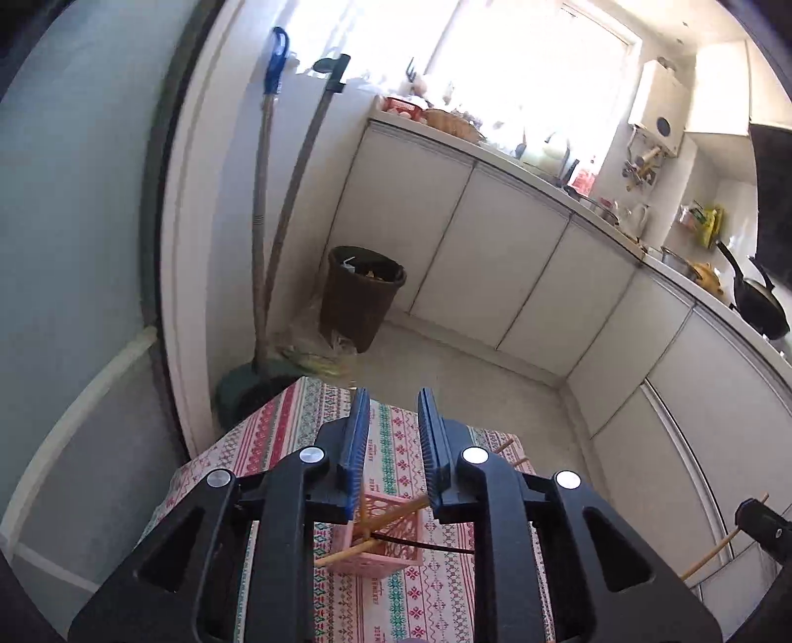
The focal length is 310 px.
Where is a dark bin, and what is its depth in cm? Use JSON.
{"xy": [356, 302], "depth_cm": 91.8}
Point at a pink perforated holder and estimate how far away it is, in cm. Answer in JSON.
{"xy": [386, 559], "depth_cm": 22.0}
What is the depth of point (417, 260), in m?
1.124
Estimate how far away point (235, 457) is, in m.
0.343
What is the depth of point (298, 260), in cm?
90.6
